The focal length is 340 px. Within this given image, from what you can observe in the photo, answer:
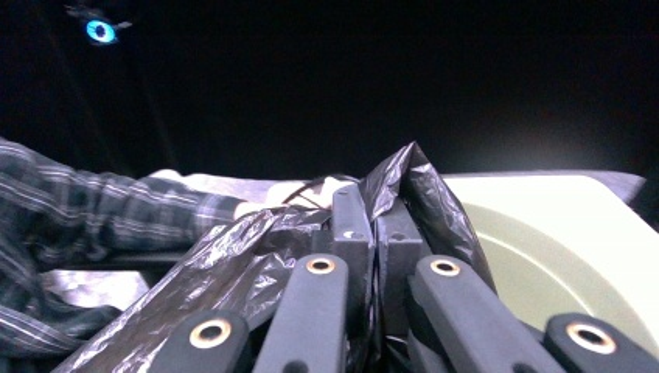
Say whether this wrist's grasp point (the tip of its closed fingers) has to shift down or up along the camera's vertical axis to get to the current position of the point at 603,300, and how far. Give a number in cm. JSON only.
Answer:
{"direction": "down", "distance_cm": 6.7}

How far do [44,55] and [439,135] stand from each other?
1.27m

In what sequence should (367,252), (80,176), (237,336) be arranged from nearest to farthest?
(237,336) → (367,252) → (80,176)

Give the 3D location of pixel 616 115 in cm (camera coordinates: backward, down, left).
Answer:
(-121.3, -25.5, -104.0)

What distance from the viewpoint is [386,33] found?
1066 millimetres

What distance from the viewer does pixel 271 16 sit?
3.397 ft

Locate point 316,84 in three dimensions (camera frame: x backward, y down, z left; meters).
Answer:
(-1.166, -0.350, 0.044)

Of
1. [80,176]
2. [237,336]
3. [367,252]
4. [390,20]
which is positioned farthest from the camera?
[390,20]

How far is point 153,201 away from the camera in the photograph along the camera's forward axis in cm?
45.8

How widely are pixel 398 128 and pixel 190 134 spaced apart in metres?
0.79

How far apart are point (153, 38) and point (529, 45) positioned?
1214 mm

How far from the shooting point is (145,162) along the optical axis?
133.2 cm

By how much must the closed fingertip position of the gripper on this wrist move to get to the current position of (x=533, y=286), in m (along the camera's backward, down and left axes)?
(-0.148, 0.072, -0.150)

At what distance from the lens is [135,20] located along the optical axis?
1.05m

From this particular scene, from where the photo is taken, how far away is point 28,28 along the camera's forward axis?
2.944 ft

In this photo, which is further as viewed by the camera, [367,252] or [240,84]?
[240,84]

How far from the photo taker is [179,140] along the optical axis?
1316 millimetres

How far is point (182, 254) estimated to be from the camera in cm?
47.6

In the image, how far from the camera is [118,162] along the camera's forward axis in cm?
121.3

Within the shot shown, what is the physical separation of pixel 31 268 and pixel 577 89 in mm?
1494

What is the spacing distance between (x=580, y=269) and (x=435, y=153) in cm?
113.9

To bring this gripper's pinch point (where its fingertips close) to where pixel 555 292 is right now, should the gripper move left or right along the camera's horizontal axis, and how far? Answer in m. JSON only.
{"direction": "right", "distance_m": 0.158}

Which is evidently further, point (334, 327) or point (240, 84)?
point (240, 84)

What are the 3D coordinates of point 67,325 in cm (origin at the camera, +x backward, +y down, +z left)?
(-37.6, 15.7, 29.3)

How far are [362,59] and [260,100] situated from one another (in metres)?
0.38

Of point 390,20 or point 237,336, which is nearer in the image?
point 237,336

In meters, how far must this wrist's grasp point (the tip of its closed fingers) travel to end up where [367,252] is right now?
0.04
